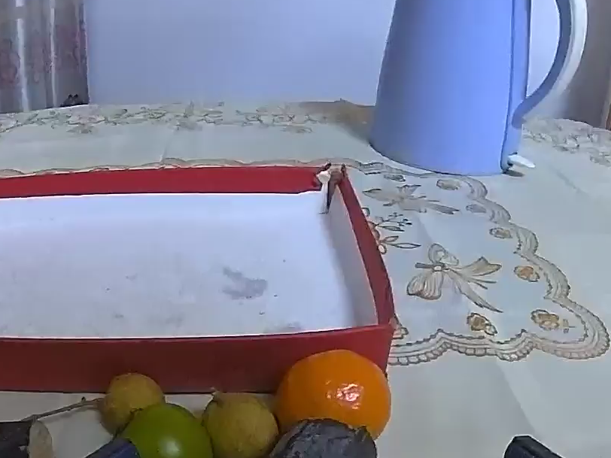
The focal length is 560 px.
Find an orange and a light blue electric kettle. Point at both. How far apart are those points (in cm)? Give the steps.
Orange: at (338, 383), depth ~ 20.0 cm
Light blue electric kettle: at (451, 104), depth ~ 48.7 cm
Difference across the image ~ 24.3 cm
Depth difference = 48.7 - 20.0 = 28.7 cm
Distance = sqrt(difference across the image**2 + depth difference**2) = sqrt(24.3**2 + 28.7**2) = 37.6 cm
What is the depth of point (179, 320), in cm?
28.5
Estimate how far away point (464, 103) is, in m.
0.48
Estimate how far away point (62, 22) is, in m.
1.18
